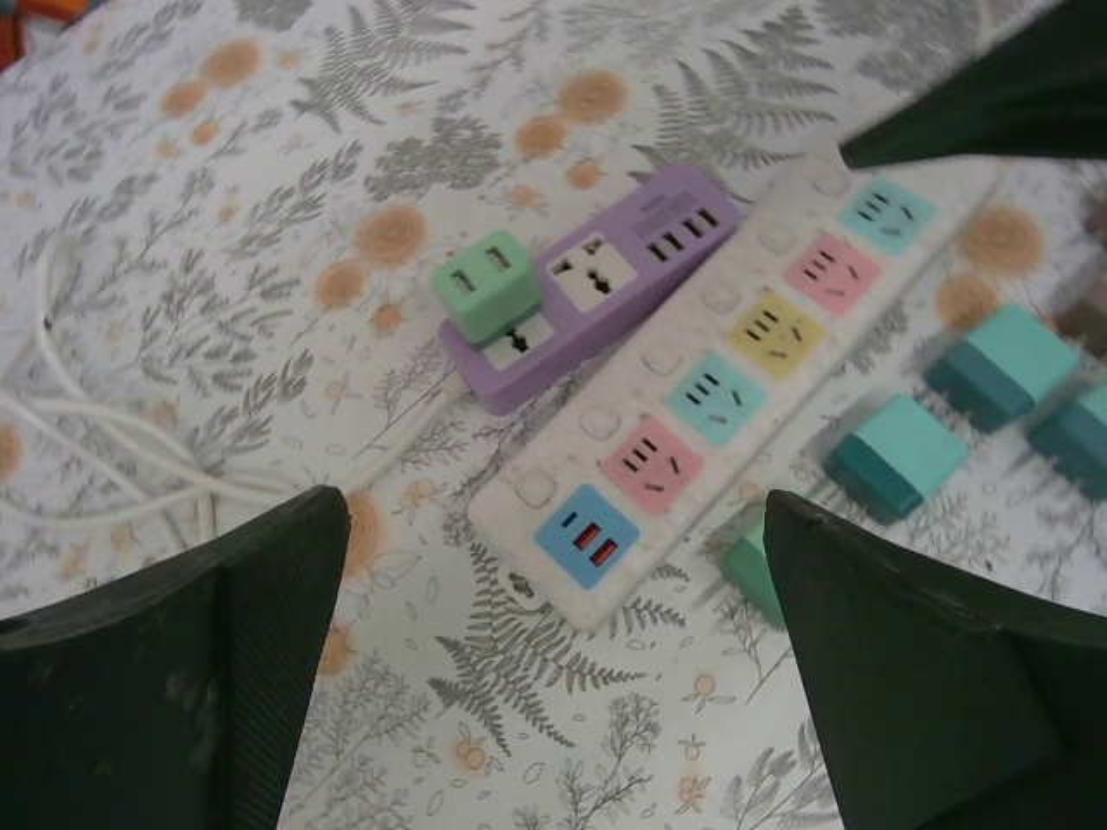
From the camera's viewpoint, should the loose teal plugs be moved left or right to close the sideways gap to the white power strip?
Left.
Is pulling the loose teal plugs to the right in the photo a way to move it away from the white power strip?
Yes.
